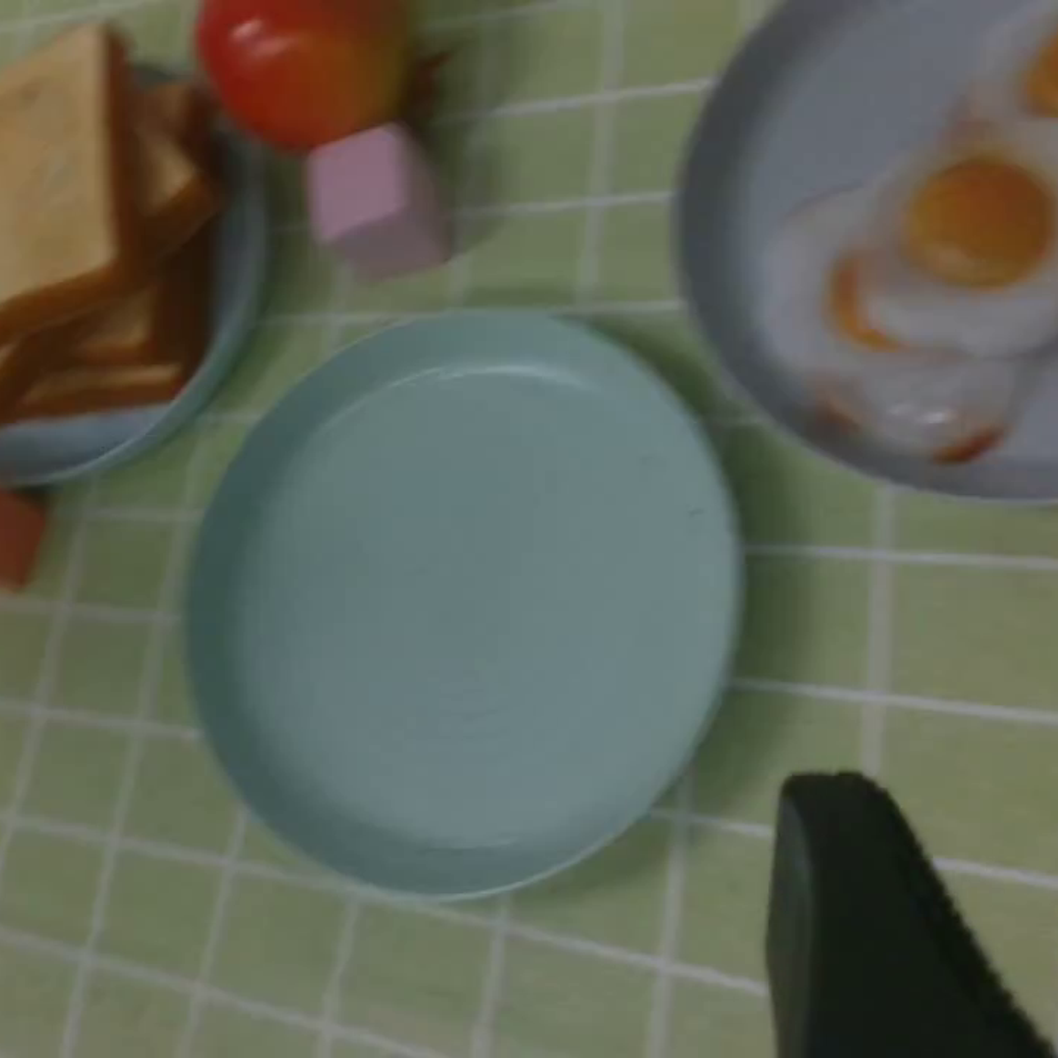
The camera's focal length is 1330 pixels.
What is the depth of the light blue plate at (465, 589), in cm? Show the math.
Physical size ≈ 17.7 cm
Edge pixels: (321, 860), (609, 343)
Size in pixels = √((609 - 321)² + (860 - 343)²) = 592 px
Depth = focal length · physical size / size in pixels = 1330 · 17.7 / 592 = 39.8 cm
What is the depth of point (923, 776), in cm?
34.0
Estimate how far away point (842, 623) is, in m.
0.360
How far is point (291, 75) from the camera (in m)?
0.433
